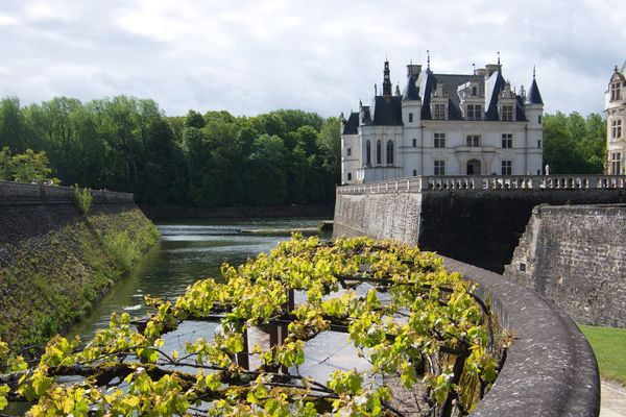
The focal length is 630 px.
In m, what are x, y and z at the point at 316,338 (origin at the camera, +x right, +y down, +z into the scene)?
(0.09, 3.13, 15.28)

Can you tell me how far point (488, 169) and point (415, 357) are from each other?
50.8 meters

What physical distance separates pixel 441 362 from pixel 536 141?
49221 mm

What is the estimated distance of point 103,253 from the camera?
99.7ft

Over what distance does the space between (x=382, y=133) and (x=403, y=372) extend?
166 feet

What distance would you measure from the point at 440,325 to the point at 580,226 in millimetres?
14916

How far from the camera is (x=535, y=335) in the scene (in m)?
4.66

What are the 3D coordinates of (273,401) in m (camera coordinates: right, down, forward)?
(-0.24, 1.17, 3.83)

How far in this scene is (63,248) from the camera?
24484mm

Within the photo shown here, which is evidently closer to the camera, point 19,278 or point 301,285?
point 301,285

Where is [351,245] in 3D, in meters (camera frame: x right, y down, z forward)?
(0.81, 0.79, 13.45)

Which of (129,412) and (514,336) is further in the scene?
(514,336)

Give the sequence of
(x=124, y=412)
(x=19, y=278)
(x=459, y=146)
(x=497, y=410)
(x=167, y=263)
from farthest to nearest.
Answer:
(x=459, y=146)
(x=167, y=263)
(x=19, y=278)
(x=124, y=412)
(x=497, y=410)

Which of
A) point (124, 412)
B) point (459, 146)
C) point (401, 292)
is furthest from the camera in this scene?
point (459, 146)

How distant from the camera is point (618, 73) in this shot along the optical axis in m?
39.3

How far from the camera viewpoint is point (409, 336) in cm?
513

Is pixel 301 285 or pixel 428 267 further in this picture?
pixel 428 267

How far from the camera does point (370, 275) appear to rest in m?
9.81

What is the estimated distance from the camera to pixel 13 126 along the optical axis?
78062 mm

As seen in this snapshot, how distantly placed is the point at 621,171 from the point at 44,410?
135ft

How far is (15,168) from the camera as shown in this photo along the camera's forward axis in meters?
54.8

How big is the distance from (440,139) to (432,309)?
4880cm

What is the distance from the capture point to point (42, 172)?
60.7 m
